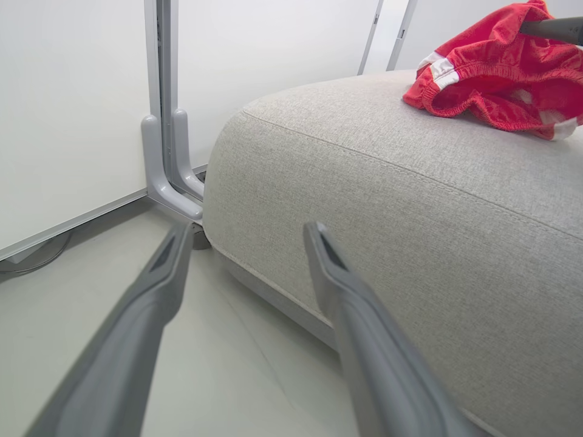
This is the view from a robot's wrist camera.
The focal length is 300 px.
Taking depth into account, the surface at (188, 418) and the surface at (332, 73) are 119.2 centimeters apart.
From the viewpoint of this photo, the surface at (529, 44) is 32.9 centimeters away.
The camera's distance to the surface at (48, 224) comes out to 47.5 centimeters.
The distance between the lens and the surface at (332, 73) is 117.0 centimeters.
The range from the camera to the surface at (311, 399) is 43.5 centimeters.
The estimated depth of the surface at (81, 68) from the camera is 41.3 centimeters.
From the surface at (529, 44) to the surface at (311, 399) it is 51.3 centimeters.
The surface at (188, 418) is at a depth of 37.8 centimeters.
